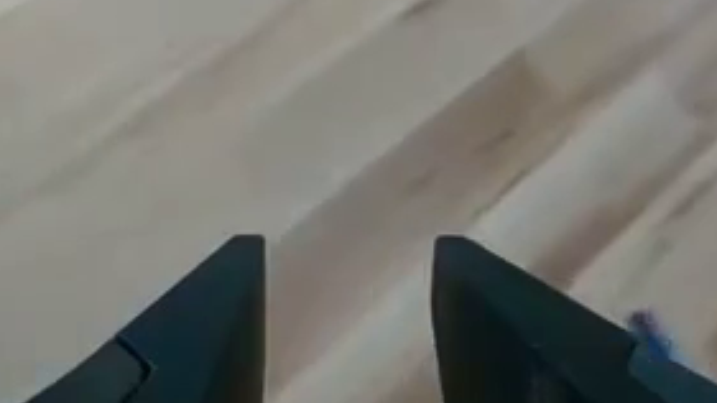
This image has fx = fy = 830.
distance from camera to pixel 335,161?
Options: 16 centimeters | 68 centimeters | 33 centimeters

33 centimeters

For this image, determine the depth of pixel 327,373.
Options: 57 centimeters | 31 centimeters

31 centimeters

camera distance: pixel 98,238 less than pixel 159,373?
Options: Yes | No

No

